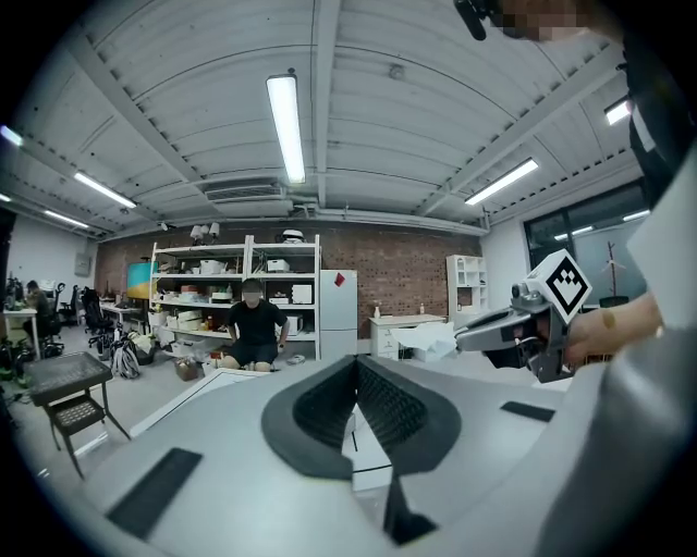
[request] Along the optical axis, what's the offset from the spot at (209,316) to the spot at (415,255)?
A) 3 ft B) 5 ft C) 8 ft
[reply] A
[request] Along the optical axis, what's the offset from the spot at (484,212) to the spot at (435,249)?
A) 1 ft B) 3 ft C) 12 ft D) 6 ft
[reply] B
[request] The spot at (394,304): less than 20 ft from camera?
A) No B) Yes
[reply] B
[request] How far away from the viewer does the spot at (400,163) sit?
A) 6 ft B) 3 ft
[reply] A
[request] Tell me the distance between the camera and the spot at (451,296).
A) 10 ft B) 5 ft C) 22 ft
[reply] A
